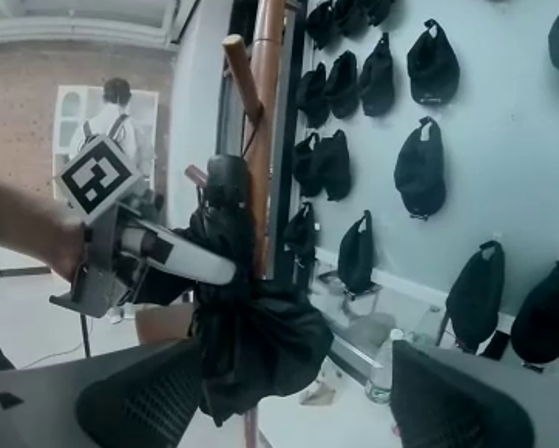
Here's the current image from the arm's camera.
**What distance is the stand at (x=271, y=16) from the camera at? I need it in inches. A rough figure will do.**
~9 in.

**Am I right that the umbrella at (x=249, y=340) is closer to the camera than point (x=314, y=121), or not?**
Yes.

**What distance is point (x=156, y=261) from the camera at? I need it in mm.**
~185 mm.

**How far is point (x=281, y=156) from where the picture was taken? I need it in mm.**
~1001 mm.

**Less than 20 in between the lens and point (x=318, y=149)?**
No.

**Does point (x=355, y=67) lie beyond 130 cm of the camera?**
No.

